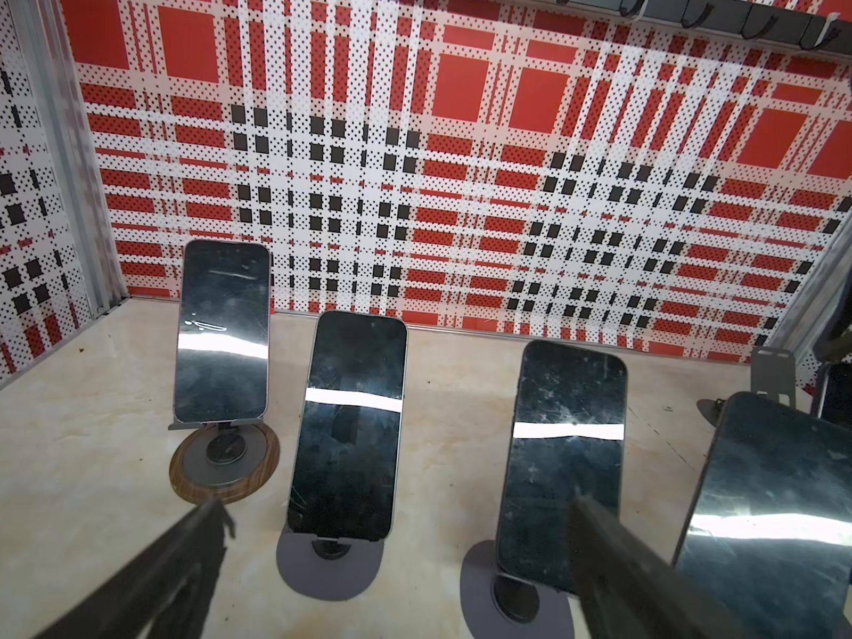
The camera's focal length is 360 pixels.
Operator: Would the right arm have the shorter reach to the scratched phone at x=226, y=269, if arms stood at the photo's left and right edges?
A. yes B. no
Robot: B
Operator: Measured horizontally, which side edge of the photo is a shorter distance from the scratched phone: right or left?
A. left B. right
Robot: A
